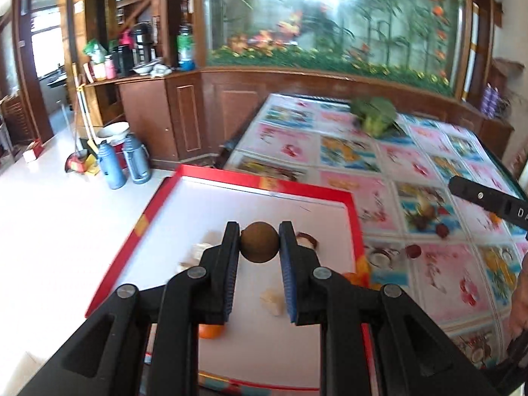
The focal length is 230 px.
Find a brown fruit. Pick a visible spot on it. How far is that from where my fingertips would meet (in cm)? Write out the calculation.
Where the fingertips would meet: pixel (257, 231), depth ≈ 13.1 cm
Brown fruit: pixel (258, 238), depth ≈ 10.7 cm
Ahead = object depth − fingertip depth = 10.7 − 13.1 = -2.4 cm
Right of the fingertips ≈ 0.1 cm
Down from the fingertips ≈ -0.3 cm
Distance = √(ahead² + right² + down²) = √((-2.4)² + 0.1² + (-0.3)²) = 2.4 cm
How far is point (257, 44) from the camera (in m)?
1.269
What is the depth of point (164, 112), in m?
1.403
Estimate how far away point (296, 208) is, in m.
0.320
